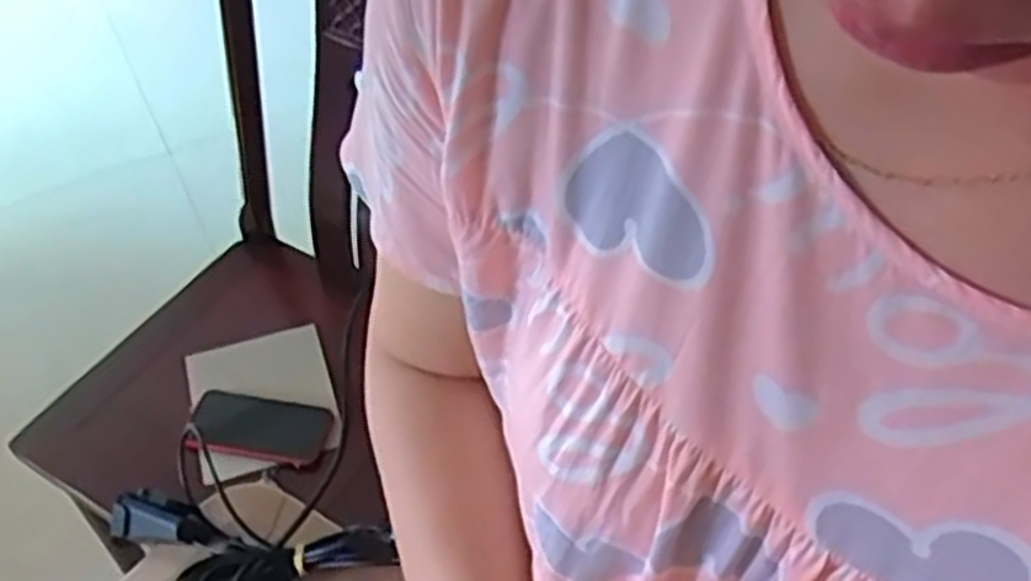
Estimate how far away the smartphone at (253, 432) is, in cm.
107.6
